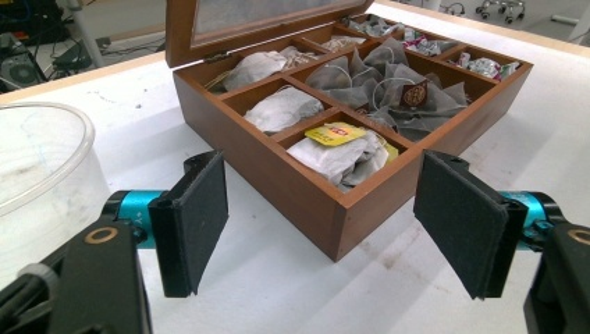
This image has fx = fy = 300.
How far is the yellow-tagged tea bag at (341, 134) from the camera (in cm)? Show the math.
Real size ≈ 3.6 cm
Opposite edges: (305, 134), (363, 134)
Apparent size = 363 − 305 = 58 px
Depth = focal length × real size / apparent size = 300 × 3.6 / 58 = 18.6 cm
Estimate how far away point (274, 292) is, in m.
0.167
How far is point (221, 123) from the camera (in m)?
0.216
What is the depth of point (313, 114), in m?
0.213
